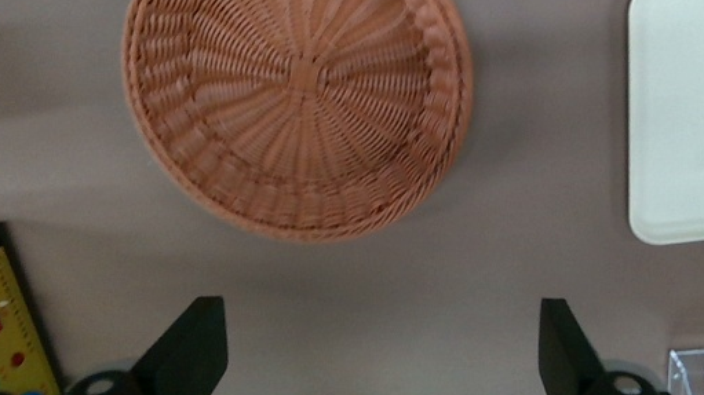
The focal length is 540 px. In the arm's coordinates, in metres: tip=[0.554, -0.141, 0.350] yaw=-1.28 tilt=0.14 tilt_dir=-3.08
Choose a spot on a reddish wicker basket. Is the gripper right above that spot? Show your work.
Reddish wicker basket: at (299, 62)
Where the gripper would land: (422, 83)
Error right in the picture ≈ -0.111 m
Error up in the picture ≈ 0.020 m
Picture right, in the arm's axes = (cos(yaw), sin(yaw)) = (cos(-1.28), sin(-1.28)) = (0.287, -0.958)
Picture up, in the arm's axes = (-sin(yaw), cos(yaw)) = (0.958, 0.287)
Move = error right × picture right + error up × picture up = -0.111 × (0.287, -0.958) + 0.020 × (0.958, 0.287) = (-0.013, 0.112) m
Goal = tip + move = (0.554, -0.141) + (-0.013, 0.112) = (0.541, -0.029) m
Distance to move = √((-0.013)² + 0.112²) = 0.113 m
Lined up (within 0.02 m)? 0.113 ≥ 0.02, so no
